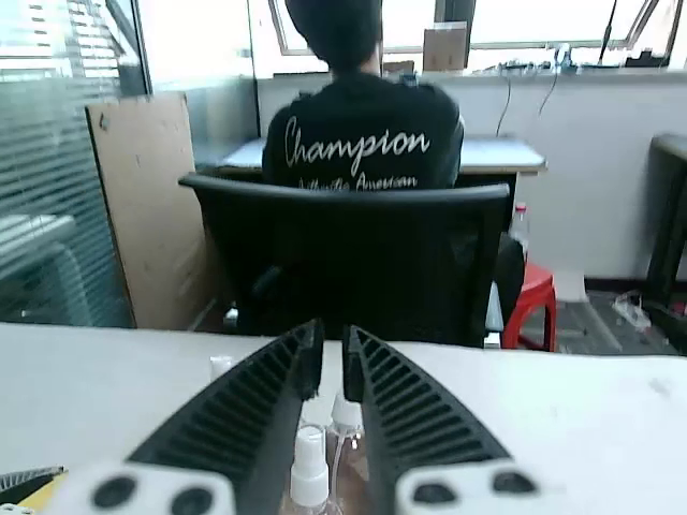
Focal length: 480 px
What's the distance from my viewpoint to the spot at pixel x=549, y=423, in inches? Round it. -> 18 inches
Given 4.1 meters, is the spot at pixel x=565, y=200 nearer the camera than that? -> yes
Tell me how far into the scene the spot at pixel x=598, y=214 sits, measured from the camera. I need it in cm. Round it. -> 205 centimeters
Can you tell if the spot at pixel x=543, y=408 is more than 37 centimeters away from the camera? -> yes
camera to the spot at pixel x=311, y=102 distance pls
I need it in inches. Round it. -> 33 inches
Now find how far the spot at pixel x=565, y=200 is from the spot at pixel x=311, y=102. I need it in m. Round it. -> 1.56 meters
